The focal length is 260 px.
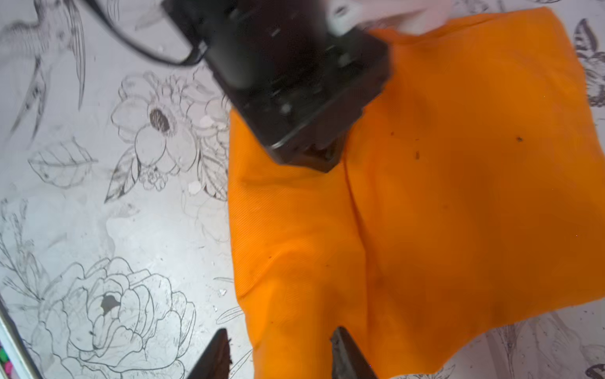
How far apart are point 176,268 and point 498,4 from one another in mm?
388

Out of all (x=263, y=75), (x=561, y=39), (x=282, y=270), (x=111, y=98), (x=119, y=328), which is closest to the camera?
(x=263, y=75)

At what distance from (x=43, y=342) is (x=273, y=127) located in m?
0.260

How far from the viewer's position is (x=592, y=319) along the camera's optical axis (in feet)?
0.826

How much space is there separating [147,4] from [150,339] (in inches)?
11.24

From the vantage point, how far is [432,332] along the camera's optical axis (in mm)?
213

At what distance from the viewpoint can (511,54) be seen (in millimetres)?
251

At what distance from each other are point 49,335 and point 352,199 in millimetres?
272

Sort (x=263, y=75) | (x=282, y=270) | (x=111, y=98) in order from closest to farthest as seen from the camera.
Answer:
1. (x=263, y=75)
2. (x=282, y=270)
3. (x=111, y=98)

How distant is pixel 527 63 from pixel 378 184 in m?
0.169

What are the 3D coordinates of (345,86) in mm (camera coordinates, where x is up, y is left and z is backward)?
(40, -17, -114)

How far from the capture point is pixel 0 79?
8.80 inches

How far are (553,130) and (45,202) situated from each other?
44.4 centimetres

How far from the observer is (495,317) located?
22.2 centimetres

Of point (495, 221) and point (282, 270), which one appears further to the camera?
point (495, 221)

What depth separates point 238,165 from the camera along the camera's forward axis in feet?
0.658

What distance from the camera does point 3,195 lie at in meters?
0.212

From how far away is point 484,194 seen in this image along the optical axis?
0.757 ft

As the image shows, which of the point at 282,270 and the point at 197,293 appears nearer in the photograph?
the point at 282,270

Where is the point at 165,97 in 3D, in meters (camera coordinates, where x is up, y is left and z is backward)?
(0.079, 0.127, -0.237)

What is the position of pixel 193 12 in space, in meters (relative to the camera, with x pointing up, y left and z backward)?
(0.063, 0.042, -0.100)

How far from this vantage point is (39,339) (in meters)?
0.200

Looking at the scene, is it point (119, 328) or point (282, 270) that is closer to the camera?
point (282, 270)
